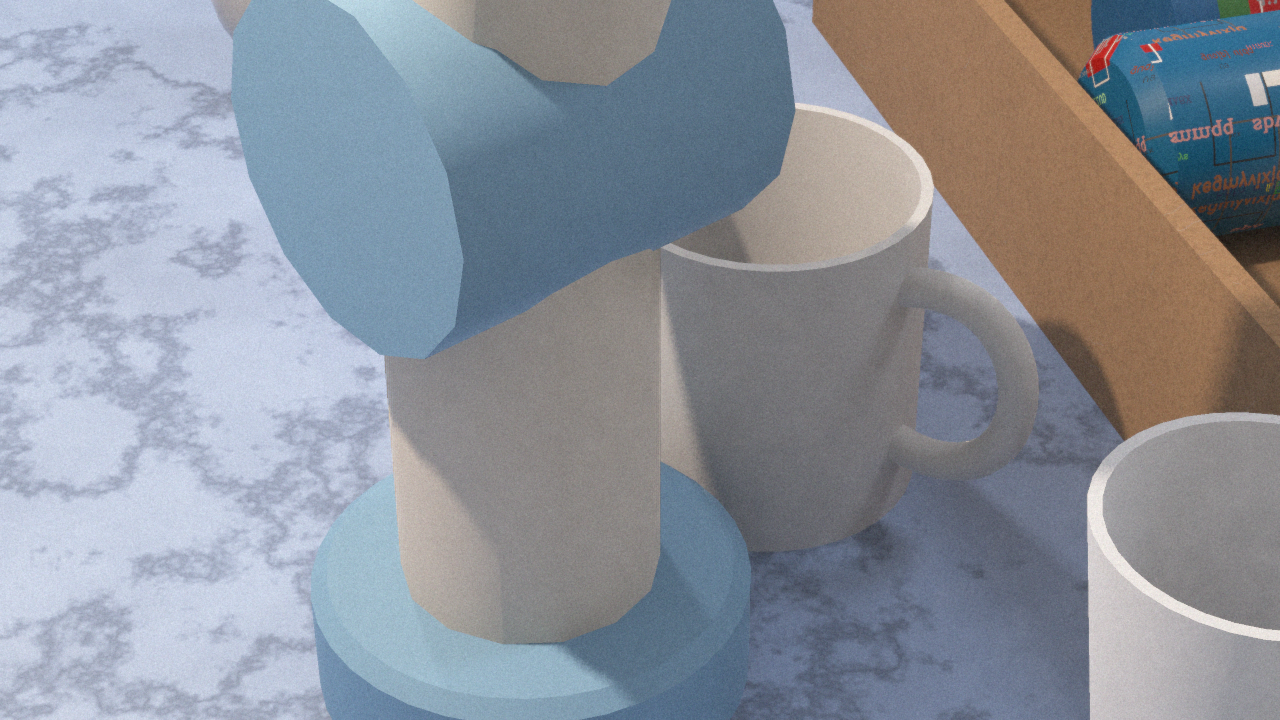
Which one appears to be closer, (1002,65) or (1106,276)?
(1106,276)

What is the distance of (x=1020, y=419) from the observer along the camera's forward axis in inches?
23.48

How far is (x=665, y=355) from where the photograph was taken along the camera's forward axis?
1.978 ft

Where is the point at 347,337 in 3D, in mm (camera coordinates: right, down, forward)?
(-85, -7, 706)

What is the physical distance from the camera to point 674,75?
476 millimetres

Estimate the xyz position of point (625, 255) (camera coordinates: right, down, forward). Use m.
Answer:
(-0.003, -0.021, 0.499)

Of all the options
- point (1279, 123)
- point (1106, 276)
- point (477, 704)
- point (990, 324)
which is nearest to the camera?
point (477, 704)

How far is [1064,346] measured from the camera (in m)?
0.693

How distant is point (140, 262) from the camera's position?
73.9 cm

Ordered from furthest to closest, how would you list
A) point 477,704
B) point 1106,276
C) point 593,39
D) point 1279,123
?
point 1279,123
point 1106,276
point 477,704
point 593,39

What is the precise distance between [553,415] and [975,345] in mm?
223

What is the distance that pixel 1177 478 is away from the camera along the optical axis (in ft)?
1.686

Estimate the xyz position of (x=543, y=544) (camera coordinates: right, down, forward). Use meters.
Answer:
(-0.021, 0.040, 0.531)

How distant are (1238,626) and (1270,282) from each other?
0.931 ft

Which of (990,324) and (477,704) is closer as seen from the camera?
(477,704)

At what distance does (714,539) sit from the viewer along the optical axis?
0.576 m

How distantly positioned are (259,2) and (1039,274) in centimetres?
29.7

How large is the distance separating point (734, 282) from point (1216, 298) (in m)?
0.120

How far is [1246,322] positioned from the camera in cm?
58.4

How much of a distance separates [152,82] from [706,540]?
1.119 ft

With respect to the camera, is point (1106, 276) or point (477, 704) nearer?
point (477, 704)

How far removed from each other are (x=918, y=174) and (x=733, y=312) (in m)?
0.066

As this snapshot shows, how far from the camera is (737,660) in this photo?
0.565m
